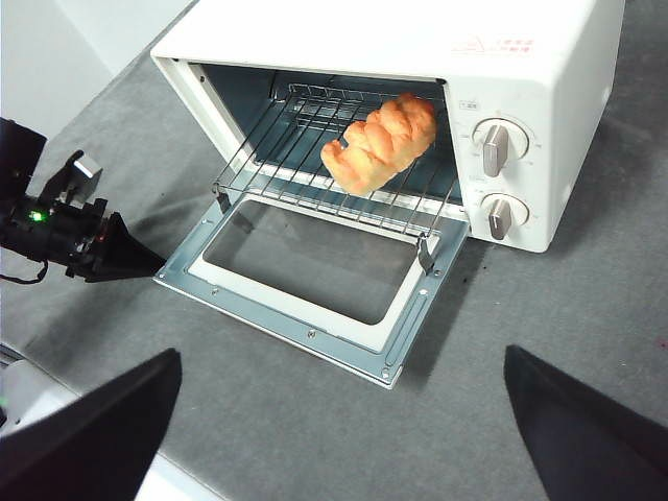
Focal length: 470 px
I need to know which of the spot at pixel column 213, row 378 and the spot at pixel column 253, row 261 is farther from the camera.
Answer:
That would be the spot at pixel column 253, row 261.
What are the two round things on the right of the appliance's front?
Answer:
They are control knobs.
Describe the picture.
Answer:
A white toaster oven sits on a dark grey surface with its door open and a piece of bread on its rack, while part of a black device shows at the left and dark gripper fingers show at the bottom.
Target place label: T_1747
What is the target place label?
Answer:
T_1747
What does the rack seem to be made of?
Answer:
It seems to be made of metal wire.
